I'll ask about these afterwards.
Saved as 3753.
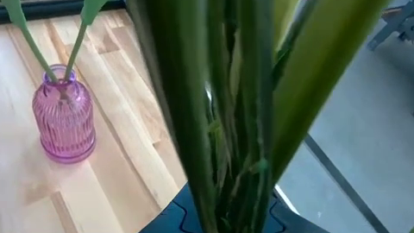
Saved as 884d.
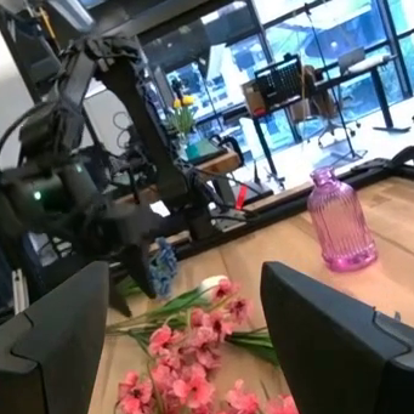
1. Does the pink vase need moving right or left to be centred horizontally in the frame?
left
